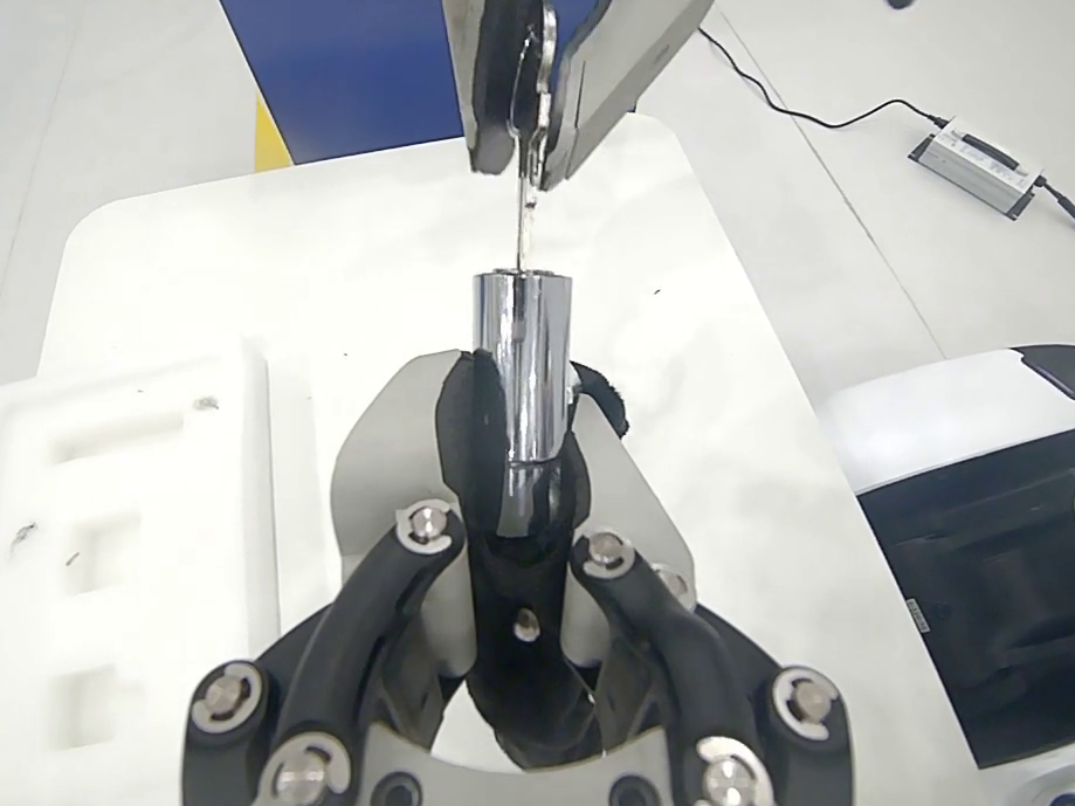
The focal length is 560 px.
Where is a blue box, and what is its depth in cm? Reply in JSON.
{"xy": [336, 22], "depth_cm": 49.7}
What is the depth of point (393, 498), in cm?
9.5
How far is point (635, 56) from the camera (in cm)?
8.8
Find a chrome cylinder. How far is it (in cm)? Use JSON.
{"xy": [529, 301], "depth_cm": 11.0}
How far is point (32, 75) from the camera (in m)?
1.591
